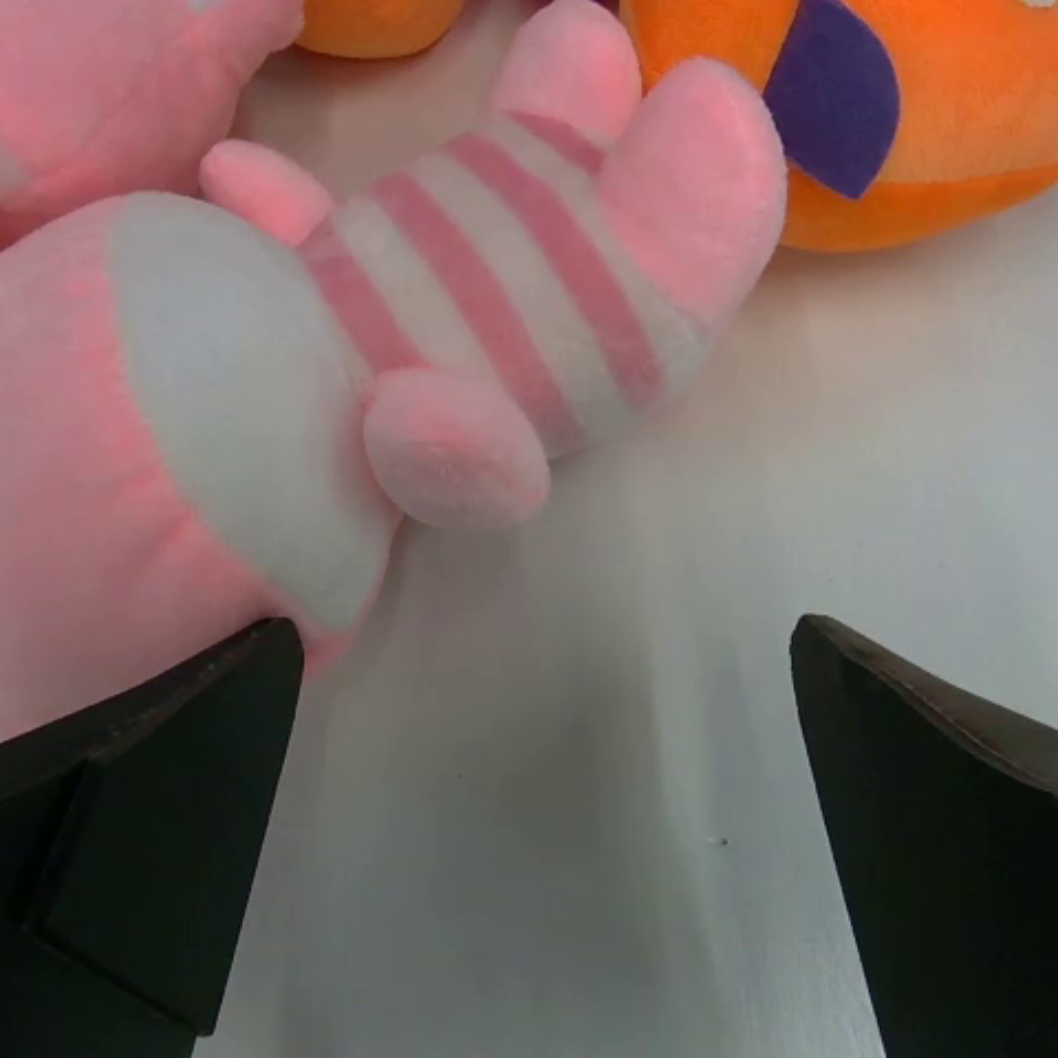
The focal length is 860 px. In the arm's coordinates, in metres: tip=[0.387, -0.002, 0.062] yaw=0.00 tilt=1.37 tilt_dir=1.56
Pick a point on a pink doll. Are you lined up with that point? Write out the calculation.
Pink doll: at (483, 265)
Going straight down, the gripper lands at: (538, 715)
Gap right in the image ≈ -0.011 m
Gap up in the image ≈ 0.063 m
Image right, in the arm's axes = (cos(yaw), sin(yaw)) = (cos(0.00), sin(0.00)) = (1.000, 0.000)
Image up, in the arm's axes = (-sin(yaw), cos(yaw)) = (0.000, 1.000)
Move = gap right × image right + gap up × image up = -0.011 × (1.000, 0.000) + 0.063 × (0.000, 1.000) = (-0.011, 0.063) m
Goal = tip + move = (0.387, -0.002) + (-0.011, 0.063) = (0.376, 0.061) m
Distance to move = √((-0.011)² + 0.063²) = 0.064 m
Lined up (within 0.02 m)? 0.064 ≥ 0.02, so no
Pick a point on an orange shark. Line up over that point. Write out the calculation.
Orange shark: at (966, 113)
Going straight down, the gripper lands at: (538, 715)
Gap right in the image ≈ 0.088 m
Gap up in the image ≈ 0.106 m
Image right, in the arm's axes = (cos(yaw), sin(yaw)) = (cos(0.00), sin(0.00)) = (1.000, 0.000)
Image up, in the arm's axes = (-sin(yaw), cos(yaw)) = (0.000, 1.000)
Move = gap right × image right + gap up × image up = 0.088 × (1.000, 0.000) + 0.106 × (0.000, 1.000) = (0.088, 0.106) m
Goal = tip + move = (0.387, -0.002) + (0.088, 0.106) = (0.475, 0.104) m
Distance to move = √(0.088² + 0.106²) = 0.138 m
Lined up before the move (within 0.02 m)? 0.138 ≥ 0.02, so no
